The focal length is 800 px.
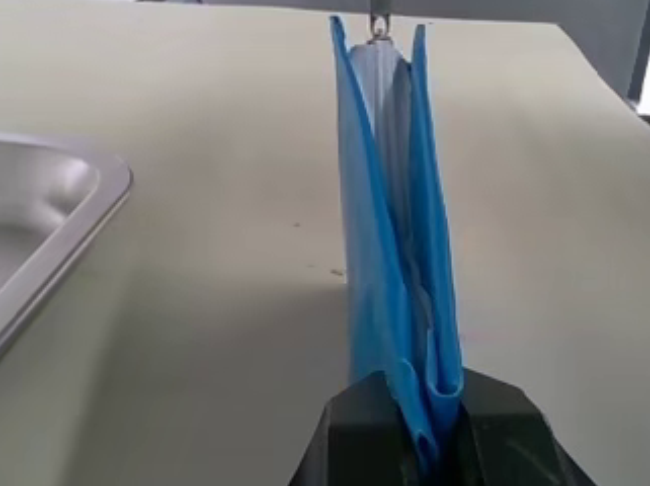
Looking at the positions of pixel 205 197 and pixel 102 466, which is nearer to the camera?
pixel 102 466

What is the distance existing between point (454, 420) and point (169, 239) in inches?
8.75

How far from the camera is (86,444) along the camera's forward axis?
0.627 feet

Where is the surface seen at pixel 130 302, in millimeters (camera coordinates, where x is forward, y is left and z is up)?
(251, 61, -19)

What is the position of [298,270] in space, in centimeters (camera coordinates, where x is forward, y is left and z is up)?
(27.1, 0.9, -1.0)

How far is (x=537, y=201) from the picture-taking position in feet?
1.116

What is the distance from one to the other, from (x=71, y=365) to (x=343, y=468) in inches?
6.61

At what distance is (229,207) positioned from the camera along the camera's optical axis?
1.030ft

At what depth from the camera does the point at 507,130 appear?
1.390ft

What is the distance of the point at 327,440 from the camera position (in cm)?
7.3

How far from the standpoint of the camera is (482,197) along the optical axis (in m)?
0.342

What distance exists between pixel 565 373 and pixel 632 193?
15.6 cm

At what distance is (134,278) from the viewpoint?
26.4 centimetres

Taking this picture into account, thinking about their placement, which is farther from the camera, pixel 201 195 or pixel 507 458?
pixel 201 195

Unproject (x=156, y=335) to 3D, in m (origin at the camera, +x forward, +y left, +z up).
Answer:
(0.234, 0.049, -0.027)

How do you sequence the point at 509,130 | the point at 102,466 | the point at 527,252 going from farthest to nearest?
1. the point at 509,130
2. the point at 527,252
3. the point at 102,466

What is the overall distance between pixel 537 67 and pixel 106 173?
0.359 m

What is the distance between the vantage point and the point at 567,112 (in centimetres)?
45.9

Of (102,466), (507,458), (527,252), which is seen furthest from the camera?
(527,252)

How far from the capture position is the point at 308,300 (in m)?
0.253

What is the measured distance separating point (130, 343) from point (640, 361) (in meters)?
0.150

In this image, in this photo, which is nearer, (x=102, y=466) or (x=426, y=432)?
(x=426, y=432)

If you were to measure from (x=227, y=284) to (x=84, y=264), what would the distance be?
5.1 centimetres
